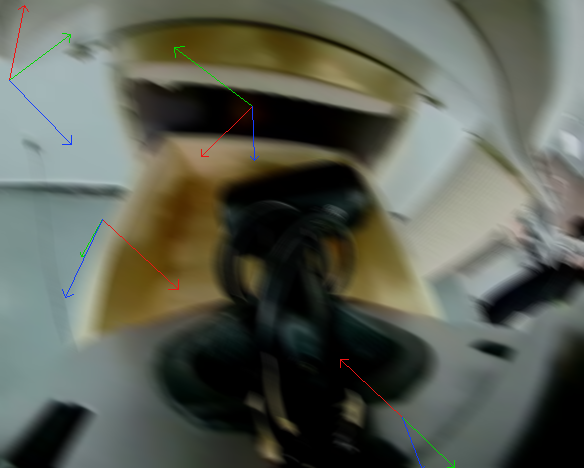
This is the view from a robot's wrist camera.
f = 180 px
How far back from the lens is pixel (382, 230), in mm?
143

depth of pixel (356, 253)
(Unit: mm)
181

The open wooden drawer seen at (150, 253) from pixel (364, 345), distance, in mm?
153

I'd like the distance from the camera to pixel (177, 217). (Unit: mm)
170

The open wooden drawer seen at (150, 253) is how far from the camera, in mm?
118

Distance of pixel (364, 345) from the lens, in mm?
69

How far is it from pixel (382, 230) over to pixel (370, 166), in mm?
85

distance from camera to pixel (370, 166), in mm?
183

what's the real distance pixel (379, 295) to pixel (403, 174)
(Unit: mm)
594

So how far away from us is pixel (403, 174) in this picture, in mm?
562

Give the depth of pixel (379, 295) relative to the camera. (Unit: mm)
148

